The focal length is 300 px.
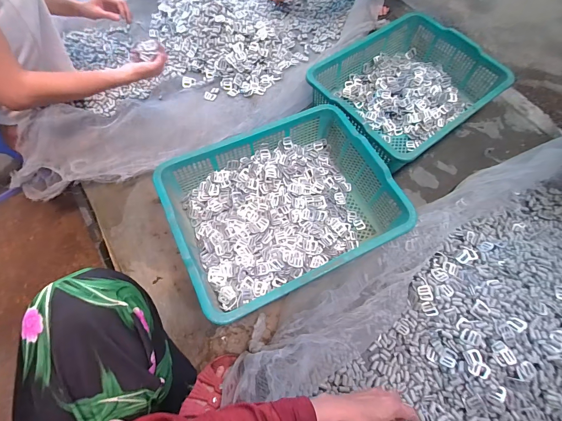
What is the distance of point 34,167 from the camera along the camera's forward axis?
0.76 meters

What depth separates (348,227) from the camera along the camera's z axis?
0.74 metres

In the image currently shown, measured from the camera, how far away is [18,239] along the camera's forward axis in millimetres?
860

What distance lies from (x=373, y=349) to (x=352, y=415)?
264 millimetres

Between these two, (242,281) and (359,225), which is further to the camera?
(359,225)

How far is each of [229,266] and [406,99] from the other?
2.267 feet

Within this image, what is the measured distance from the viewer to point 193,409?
53.1 centimetres

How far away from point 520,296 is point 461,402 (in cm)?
24.3

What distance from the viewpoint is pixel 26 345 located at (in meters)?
0.28

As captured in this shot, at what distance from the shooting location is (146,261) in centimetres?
67.8

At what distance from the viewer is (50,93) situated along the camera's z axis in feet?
2.06

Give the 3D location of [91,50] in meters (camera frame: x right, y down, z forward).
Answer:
(-0.608, -0.515, 0.953)

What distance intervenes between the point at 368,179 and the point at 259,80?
48.7cm

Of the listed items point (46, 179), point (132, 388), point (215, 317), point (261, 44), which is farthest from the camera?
point (261, 44)

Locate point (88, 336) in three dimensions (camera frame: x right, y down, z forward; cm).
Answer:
(-18.4, 12.0, 28.3)

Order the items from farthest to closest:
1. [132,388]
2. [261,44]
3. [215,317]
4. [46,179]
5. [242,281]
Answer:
[261,44], [46,179], [242,281], [215,317], [132,388]

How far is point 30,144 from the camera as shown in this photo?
747mm

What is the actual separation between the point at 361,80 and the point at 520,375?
827 millimetres

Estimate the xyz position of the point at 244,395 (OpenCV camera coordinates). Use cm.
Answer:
(-5.9, 30.1, 48.4)

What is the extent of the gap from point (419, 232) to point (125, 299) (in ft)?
2.08

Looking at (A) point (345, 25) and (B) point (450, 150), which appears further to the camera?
(A) point (345, 25)

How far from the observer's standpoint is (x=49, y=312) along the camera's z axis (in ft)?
0.92

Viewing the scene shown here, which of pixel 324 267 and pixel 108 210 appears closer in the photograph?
pixel 324 267
